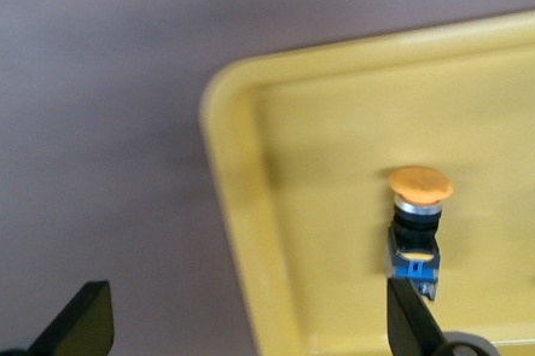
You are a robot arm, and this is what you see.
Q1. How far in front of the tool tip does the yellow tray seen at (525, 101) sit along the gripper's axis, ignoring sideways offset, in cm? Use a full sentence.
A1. Along where the gripper points, the separation between its tips and the yellow tray seen at (525, 101) is 13.0 cm.

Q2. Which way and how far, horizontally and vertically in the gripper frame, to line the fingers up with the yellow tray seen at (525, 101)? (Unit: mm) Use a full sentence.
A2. The in-plane displacement from the gripper axis to the yellow tray seen at (525, 101) amounts to 164 mm right and 54 mm up.

